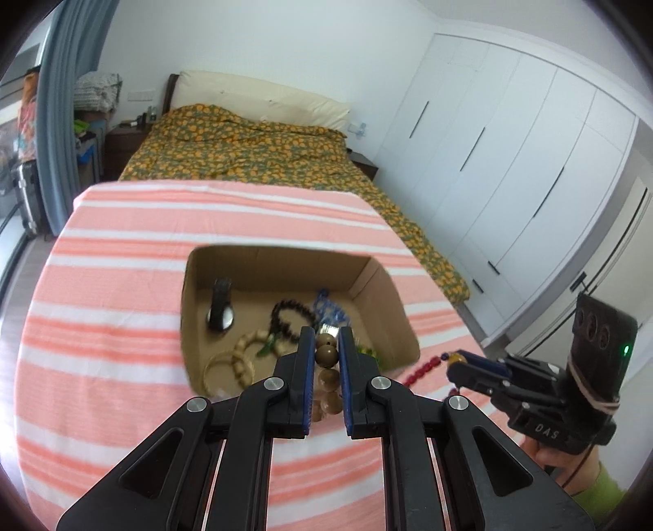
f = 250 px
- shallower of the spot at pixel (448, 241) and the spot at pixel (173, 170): the spot at pixel (173, 170)
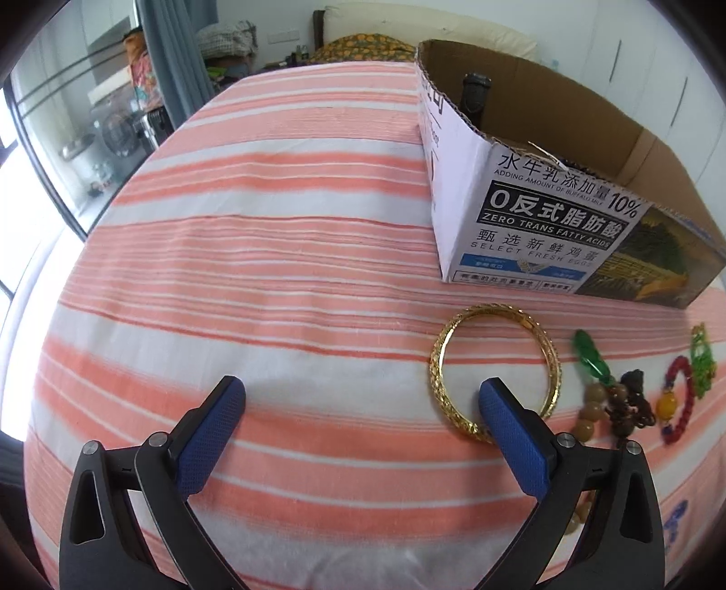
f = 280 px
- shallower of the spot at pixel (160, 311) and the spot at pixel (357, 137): the spot at pixel (160, 311)
